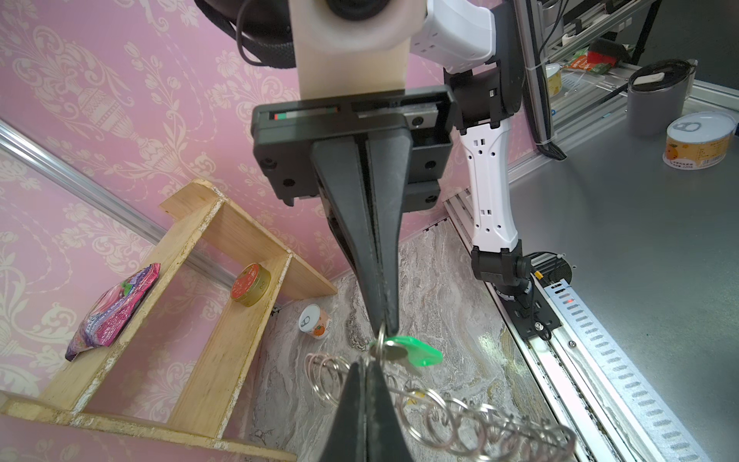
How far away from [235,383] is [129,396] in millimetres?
258

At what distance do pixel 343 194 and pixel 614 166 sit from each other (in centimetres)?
72.3

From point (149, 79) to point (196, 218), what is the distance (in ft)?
0.909

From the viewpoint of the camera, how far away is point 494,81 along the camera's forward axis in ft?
1.143

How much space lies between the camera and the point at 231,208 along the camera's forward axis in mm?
590

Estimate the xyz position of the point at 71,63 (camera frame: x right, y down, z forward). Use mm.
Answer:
(-569, -293, 498)

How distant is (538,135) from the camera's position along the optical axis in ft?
2.199

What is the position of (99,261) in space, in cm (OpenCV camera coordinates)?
(-62.7, 7.7, 60.7)

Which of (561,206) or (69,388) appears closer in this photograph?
(69,388)

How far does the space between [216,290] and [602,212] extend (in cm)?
103.8

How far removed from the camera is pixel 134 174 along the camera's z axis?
641 millimetres

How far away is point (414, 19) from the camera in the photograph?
0.248 feet

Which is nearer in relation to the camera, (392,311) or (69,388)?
(392,311)

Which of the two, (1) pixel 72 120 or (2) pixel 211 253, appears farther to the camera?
(2) pixel 211 253

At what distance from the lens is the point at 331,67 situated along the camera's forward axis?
11.3cm

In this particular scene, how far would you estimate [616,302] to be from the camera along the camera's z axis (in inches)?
16.99

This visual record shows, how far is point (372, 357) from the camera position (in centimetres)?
10.9
